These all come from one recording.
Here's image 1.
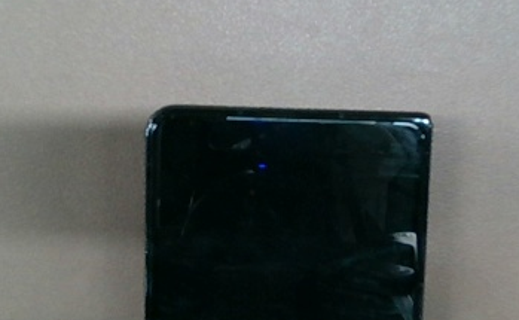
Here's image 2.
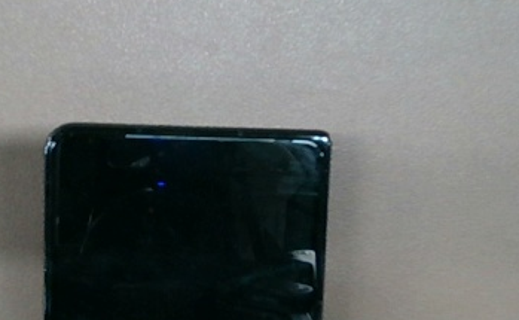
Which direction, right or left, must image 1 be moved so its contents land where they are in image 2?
left
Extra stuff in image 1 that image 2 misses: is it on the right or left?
left
